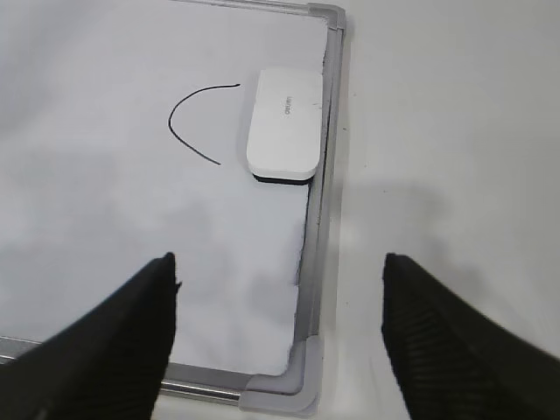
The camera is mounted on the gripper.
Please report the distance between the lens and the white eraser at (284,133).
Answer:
Close to 15.0 in.
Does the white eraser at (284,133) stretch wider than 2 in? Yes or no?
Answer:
yes
